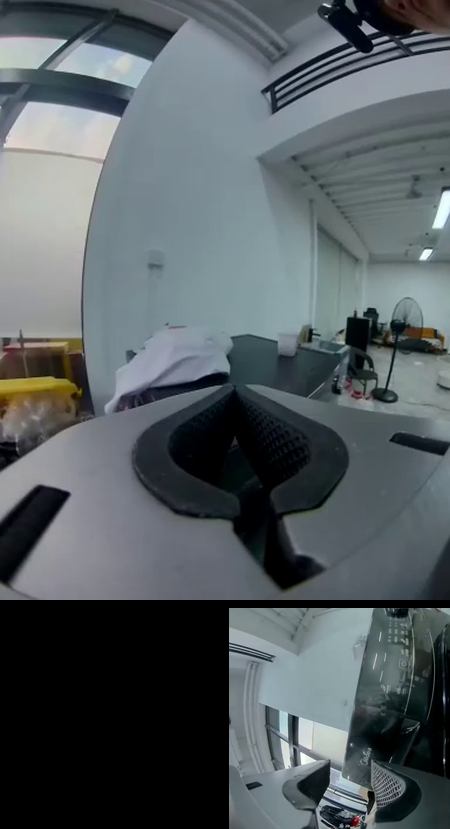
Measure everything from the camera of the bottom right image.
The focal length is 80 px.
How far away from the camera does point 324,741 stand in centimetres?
171.5

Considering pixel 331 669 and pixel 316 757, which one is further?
pixel 316 757

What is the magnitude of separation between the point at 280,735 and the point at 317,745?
1486 mm

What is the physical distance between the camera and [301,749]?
198.5 centimetres

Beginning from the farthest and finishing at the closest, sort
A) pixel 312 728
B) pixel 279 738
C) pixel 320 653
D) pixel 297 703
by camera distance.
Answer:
1. pixel 279 738
2. pixel 312 728
3. pixel 297 703
4. pixel 320 653

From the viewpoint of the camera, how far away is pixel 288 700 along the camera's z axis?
1574 millimetres

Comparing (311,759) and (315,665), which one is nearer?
(315,665)

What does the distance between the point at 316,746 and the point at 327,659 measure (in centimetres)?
171.9

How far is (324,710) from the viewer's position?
49.08 inches

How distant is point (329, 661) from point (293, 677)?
2.644 ft

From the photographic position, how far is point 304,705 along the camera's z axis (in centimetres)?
139.2

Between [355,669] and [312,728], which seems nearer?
[355,669]

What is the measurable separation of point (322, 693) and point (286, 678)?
3.476 feet

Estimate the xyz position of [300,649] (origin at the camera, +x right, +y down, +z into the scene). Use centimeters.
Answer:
(-82.6, -138.5, 134.8)

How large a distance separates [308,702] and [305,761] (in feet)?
5.449

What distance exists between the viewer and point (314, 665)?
1236mm

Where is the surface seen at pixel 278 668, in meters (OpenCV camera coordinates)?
(-1.547, -1.226, 1.679)

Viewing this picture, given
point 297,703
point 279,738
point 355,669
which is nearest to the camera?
point 355,669

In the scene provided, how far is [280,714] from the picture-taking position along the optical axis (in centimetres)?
225.8

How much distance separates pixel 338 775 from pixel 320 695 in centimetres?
172.4

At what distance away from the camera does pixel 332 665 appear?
1.112 metres

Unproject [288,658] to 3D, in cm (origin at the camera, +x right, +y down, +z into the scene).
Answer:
(-114.9, -130.3, 146.7)
